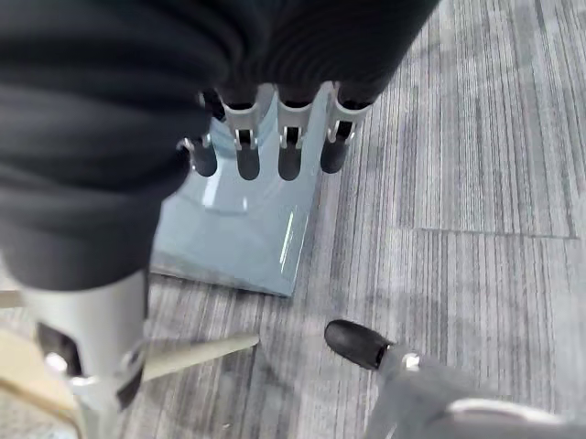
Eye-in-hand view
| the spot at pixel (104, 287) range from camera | 64 millimetres |
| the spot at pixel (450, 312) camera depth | 518 millimetres |
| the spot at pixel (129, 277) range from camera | 68 millimetres |
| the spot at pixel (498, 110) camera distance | 596 millimetres |
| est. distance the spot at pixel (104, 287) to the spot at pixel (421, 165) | 658 millimetres |
